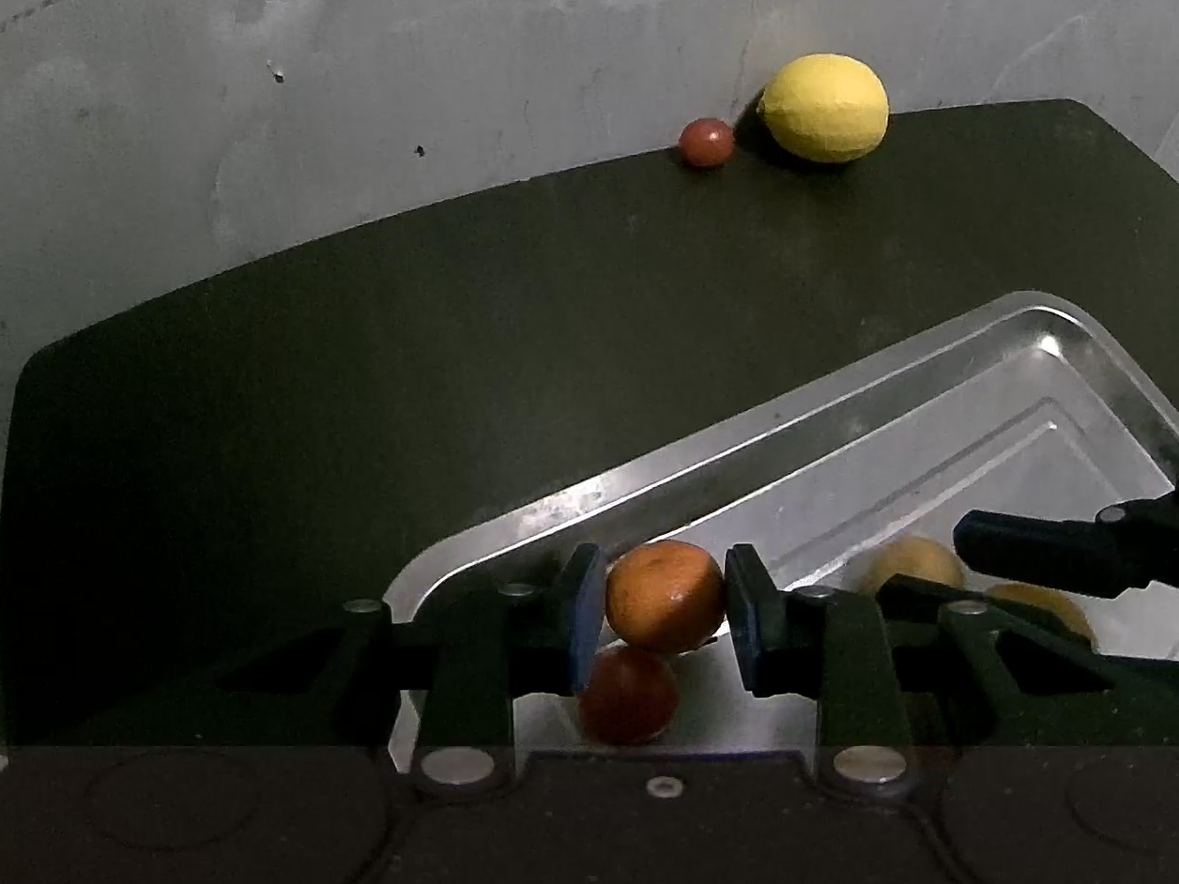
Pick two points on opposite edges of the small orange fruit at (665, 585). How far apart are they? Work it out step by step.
True size ≈ 2.3 cm
Edges: (665, 541), (665, 653)
Size in the image = 653 - 541 = 112 px
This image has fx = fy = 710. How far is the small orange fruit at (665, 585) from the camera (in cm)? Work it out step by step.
Distance = focal length · true size / size in the image = 710 · 2.3 / 112 = 14.6 cm
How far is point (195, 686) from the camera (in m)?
0.064
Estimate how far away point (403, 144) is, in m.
0.252
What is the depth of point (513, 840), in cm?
4.9
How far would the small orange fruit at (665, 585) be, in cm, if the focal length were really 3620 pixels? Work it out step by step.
Distance = focal length · true size / size in the image = 3620 · 2.3 / 112 = 74.3 cm
